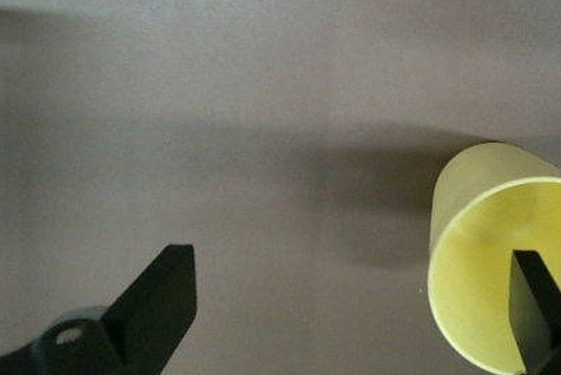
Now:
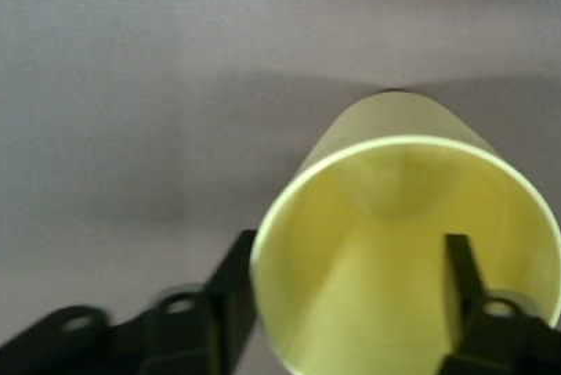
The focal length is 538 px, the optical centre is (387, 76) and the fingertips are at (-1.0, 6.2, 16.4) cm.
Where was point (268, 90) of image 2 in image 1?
[392, 137]
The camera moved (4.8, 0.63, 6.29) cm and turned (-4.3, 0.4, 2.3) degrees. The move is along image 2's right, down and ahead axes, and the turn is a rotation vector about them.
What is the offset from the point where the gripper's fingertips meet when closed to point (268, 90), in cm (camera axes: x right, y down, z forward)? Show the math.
In image 1: (392, 137)
Lens distortion: small
Without the rotation = (392, 137) rotated by (4.3, -0.4, -2.3) degrees = (390, 96)
Shift in x = 390 - 268 = 122 px
Pixels from centre = 390 - 387 = 3 px
Depth = (focal length * move right - pixels from centre * move ahead) / shift = (538 * 4.8 - 3 * 6.29) / 122 = (2582.4 - 18.87) / 122 = 2563.53 / 122 = 21.0 cm
Right of the camera = (x - centre x) * depth / focal length = (268 - 387) * 21.0 / 538 = -4.6 cm
Down from the camera = (y - centre y) * depth / focal length = (90 - 76) * 21.0 / 538 = 0.5 cm
From the fingertips = (right, down, depth) - fingertips = (-4.6, 0.5, 21.0) - (-1.0, 6.2, 16.4) = (-3.6, -5.7, 4.6) cm
Between the fingers? no
